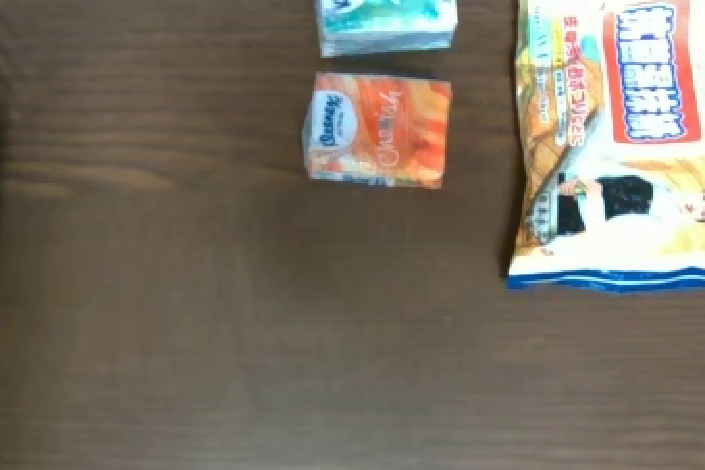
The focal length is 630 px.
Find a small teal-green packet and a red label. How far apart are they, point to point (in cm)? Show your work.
Small teal-green packet: pixel (382, 14), depth ≈ 33.3 cm
Red label: pixel (652, 91), depth ≈ 31.4 cm
Difference across the image ≈ 14.3 cm
Depth difference = 33.3 − 31.4 = 1.9 cm
Total distance = √(difference across the image² + depth difference²) = √(14.3² + 1.9²) = 14.4 cm
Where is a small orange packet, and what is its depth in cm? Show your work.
Pixel: (378, 114)
Edges: (305, 124), (445, 136)
Apparent span = √((445 − 305)² + (136 − 124)²) = 141 px
True span ≈ 7.3 cm
Distance = focal length × true span ÷ apparent span = 630 × 7.3 ÷ 141 = 32.6 cm
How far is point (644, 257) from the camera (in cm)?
30.9
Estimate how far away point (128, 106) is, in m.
0.364
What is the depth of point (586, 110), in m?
0.314
